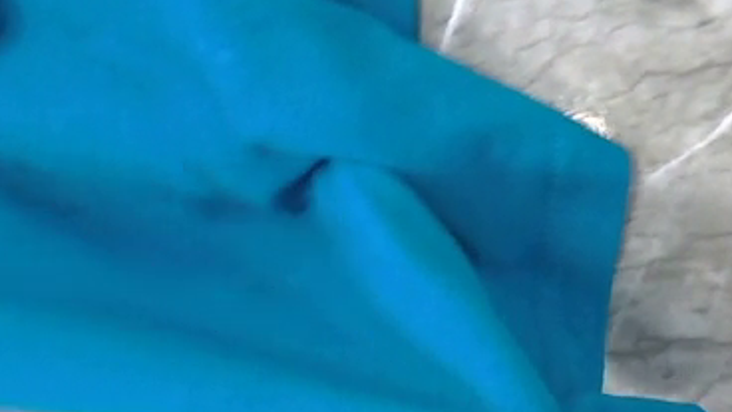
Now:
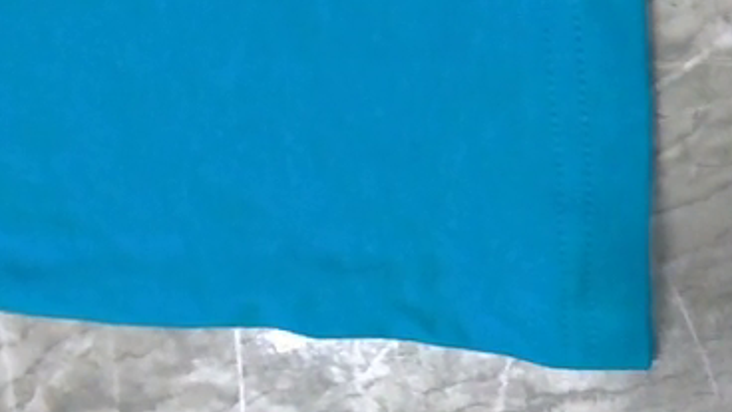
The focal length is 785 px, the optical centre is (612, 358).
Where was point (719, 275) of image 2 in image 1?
out of view
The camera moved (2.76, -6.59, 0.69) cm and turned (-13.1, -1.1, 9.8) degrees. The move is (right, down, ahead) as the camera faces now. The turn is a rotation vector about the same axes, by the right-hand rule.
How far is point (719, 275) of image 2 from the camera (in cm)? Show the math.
In image 1: out of view, so can't triangulate
Estimated depth ≈ 18.3 cm
